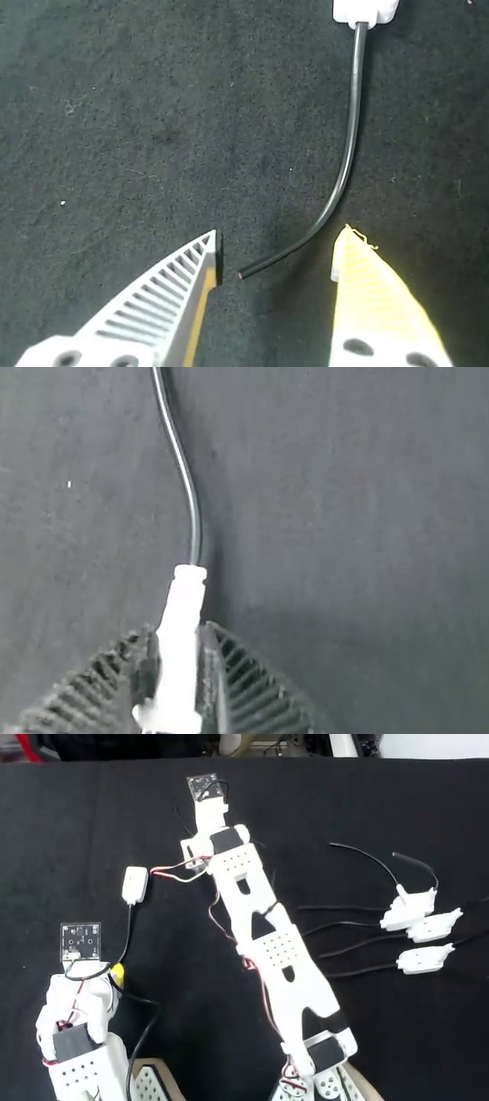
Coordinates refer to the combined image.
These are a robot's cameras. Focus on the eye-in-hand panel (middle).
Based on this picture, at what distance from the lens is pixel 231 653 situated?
114mm

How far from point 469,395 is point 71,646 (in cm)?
12.5

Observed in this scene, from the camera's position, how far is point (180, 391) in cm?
13.8

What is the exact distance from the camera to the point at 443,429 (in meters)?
0.135

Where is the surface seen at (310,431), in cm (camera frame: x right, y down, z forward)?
(1.7, -3.2, 13.7)

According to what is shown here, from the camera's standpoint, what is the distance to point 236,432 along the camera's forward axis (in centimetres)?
13.7

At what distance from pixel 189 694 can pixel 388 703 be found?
0.053m

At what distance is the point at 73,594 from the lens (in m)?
0.138

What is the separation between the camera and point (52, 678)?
0.137 metres

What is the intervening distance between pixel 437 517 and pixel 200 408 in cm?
6.9

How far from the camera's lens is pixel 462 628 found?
13.3 cm

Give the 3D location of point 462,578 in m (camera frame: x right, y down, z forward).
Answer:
(0.055, 0.007, 0.133)

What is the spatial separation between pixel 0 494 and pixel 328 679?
0.348ft

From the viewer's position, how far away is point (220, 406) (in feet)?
0.450
